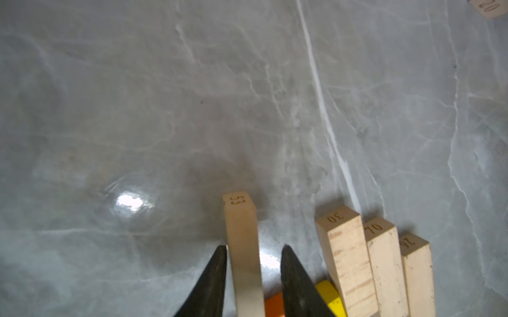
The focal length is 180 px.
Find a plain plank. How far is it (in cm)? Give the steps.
Position in the image: (240, 225)
Endpoints: (229, 256), (259, 253)
Apparent span = sqrt((259 - 229)**2 + (256 - 253)**2) = 30 px
Actual span ~ 1.5 cm
Depth = focal length * actual span / apparent span = 180 * 1.5 / 30 = 9.0 cm
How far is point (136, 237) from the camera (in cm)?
9.7
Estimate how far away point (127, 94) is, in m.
0.087
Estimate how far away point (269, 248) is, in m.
0.117
